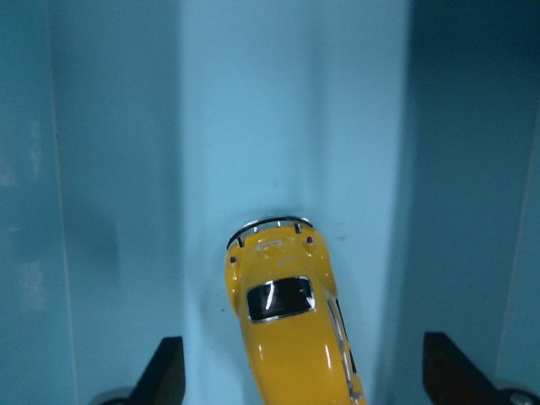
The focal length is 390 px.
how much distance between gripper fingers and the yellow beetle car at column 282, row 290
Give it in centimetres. 2.5 centimetres
